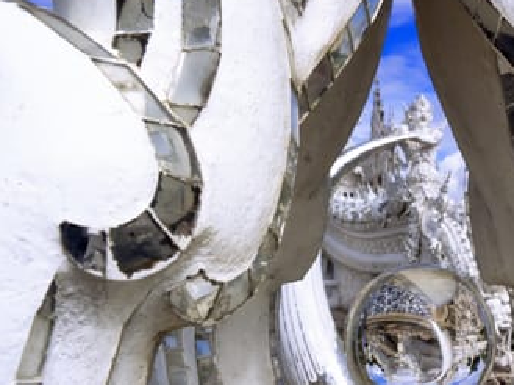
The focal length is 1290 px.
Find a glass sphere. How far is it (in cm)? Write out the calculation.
Position in the image: (419, 340)
Opposite edges: (346, 340), (494, 340)
Apparent span = 494 - 346 = 148 px
Real span ~ 9.0 cm
Distance from the camera = focal length * real span / apparent span = 1290 * 9.0 / 148 = 78.4 cm
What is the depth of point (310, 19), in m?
0.69
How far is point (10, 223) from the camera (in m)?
0.53
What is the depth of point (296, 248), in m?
0.99
